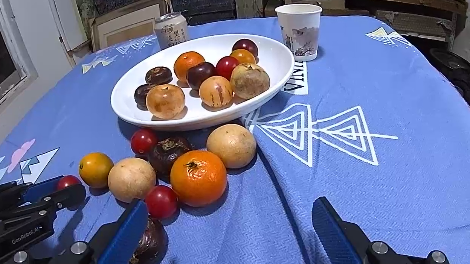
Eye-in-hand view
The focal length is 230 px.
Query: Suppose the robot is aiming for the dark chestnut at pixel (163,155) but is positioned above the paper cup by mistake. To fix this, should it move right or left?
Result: Left
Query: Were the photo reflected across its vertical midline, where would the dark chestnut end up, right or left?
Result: Right
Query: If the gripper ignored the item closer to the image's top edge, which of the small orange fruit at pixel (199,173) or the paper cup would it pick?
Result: The small orange fruit
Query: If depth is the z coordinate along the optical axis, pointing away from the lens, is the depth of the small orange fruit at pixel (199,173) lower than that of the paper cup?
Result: Yes
